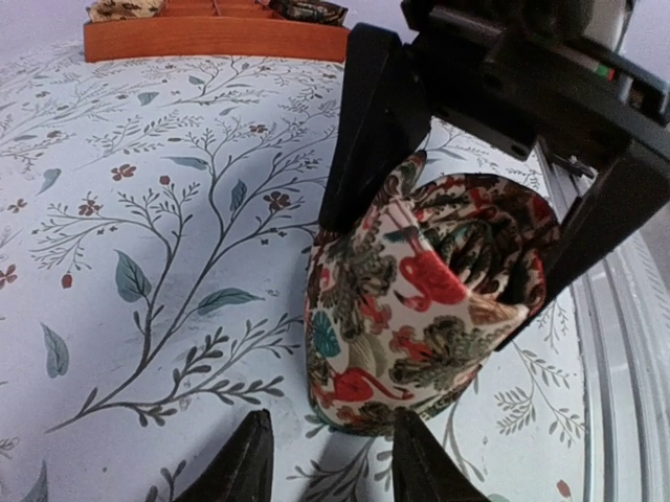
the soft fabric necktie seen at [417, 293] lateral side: Right
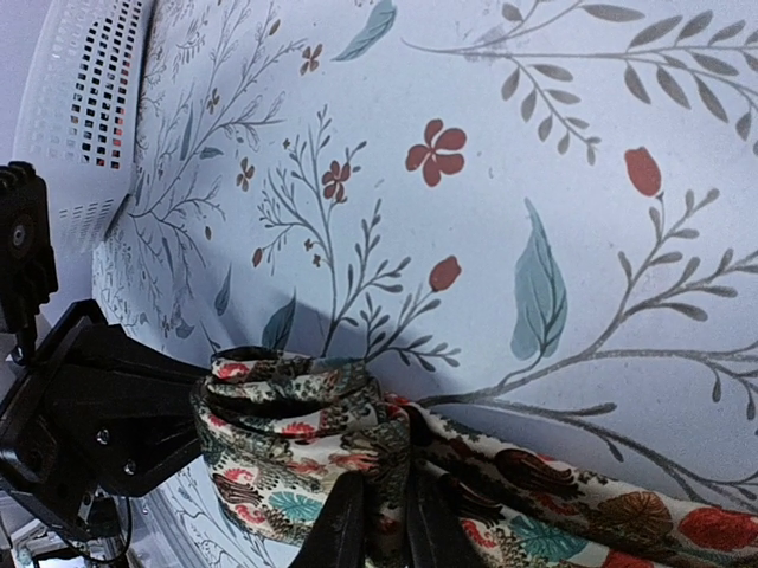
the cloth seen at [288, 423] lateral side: Left
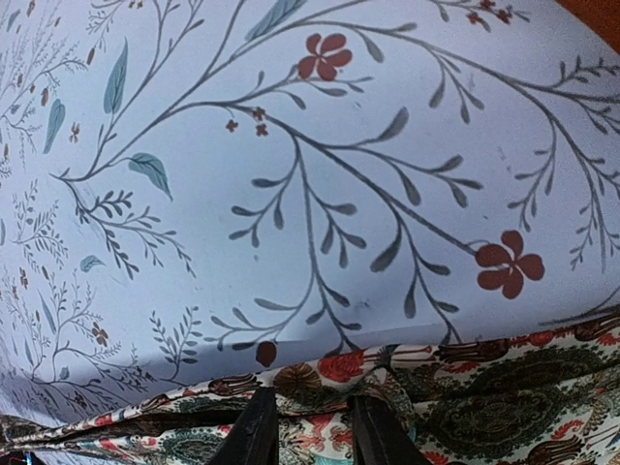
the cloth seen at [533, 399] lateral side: Right
